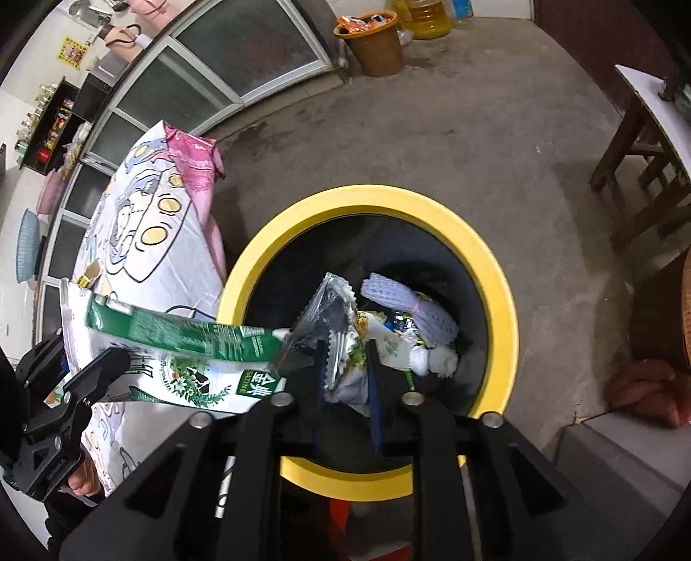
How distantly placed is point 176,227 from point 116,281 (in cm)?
14.1

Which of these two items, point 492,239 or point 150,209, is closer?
point 150,209

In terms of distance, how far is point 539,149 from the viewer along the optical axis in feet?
1.925

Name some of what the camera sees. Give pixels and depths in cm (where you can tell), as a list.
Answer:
- white foam net [410,306]
- crumpled silver-and-green snack wrapper [334,319]: 10.1 cm
- cartoon cloth [143,241]: 32.1 cm
- green-and-white milk bag [181,362]

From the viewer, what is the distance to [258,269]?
265mm

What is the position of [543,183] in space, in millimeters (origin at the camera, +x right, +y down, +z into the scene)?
(570, -282, 570)

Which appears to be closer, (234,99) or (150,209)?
(150,209)

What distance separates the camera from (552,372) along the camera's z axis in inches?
18.54

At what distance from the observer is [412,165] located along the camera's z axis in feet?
2.452

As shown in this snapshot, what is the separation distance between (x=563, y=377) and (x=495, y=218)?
45.7cm

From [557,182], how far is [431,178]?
1.322ft

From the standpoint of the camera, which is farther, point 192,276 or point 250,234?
point 250,234

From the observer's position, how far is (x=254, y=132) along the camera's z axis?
44.21 inches

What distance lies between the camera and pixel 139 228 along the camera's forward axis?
1.099 ft

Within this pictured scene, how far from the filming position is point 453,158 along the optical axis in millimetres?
698

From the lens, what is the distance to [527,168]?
597 mm

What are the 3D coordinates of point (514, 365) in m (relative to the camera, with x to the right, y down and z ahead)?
(0.112, 0.056, 0.144)

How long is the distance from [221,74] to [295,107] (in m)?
0.406
